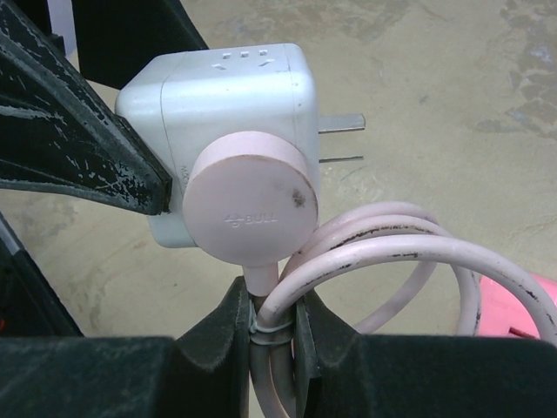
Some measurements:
Measured from the camera, the point at (53,88) is 3.6 inches away.
The camera is separated from the point at (273,82) by 4.0 inches.
From the lens, the point at (461,51) is about 14.2 inches away.
In the real scene, the point at (183,290) and the point at (526,236) are separated by 11.0 inches, point to point.
The camera sees the point at (183,290) at a depth of 13.2 inches.
